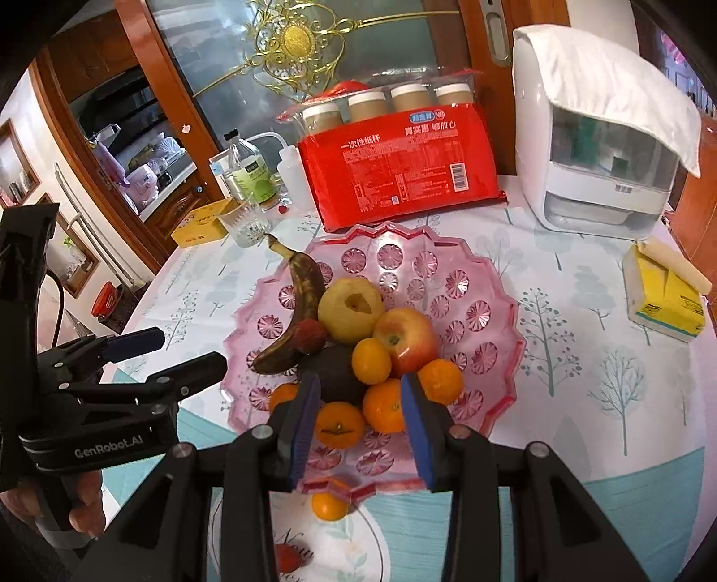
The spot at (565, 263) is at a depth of 0.286 meters.
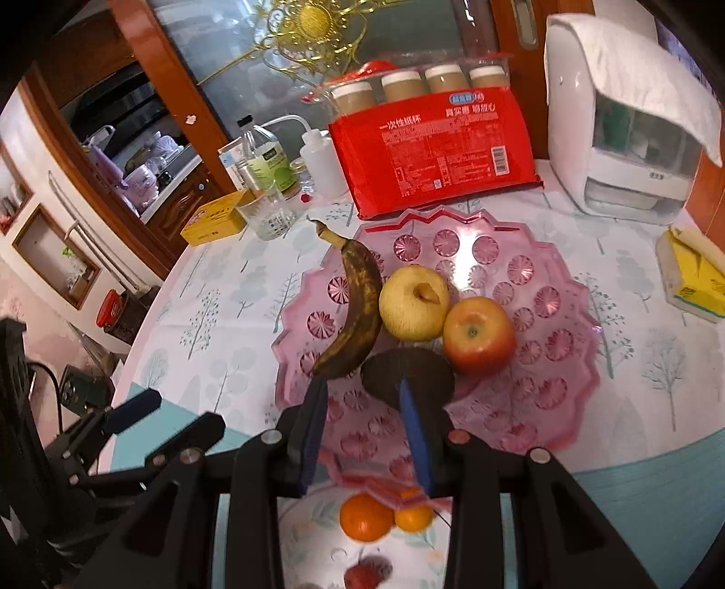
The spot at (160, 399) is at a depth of 0.171 meters.
